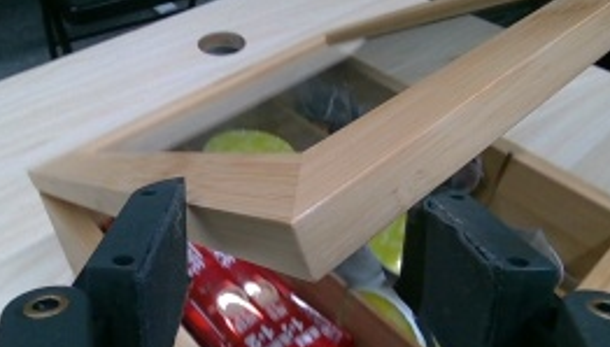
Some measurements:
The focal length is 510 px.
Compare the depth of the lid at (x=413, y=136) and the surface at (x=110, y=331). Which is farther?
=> the lid at (x=413, y=136)
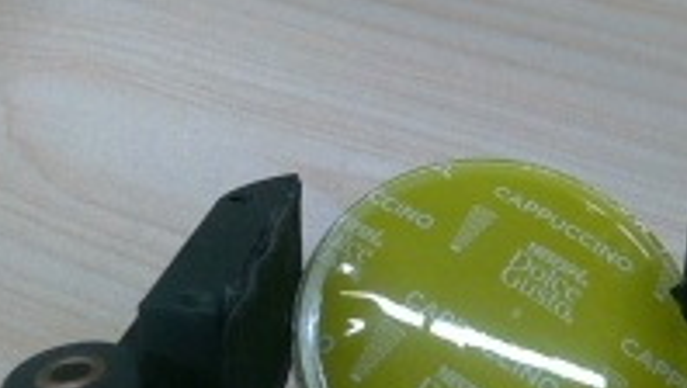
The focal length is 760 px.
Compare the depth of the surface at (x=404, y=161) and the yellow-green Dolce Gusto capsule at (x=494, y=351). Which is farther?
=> the surface at (x=404, y=161)
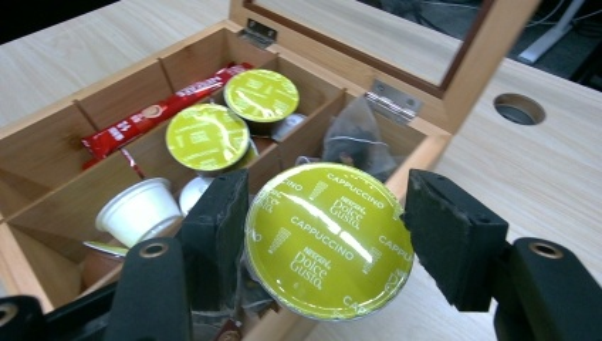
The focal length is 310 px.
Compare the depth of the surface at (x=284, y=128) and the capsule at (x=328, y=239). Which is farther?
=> the surface at (x=284, y=128)
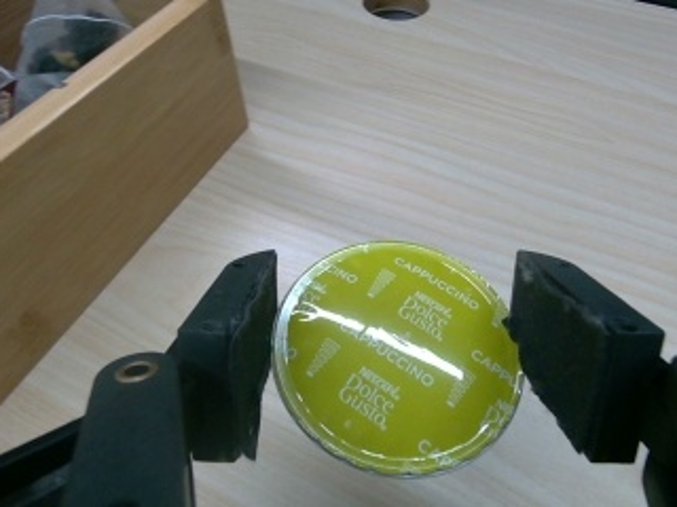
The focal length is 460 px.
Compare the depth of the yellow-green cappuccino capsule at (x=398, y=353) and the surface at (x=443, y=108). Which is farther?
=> the surface at (x=443, y=108)
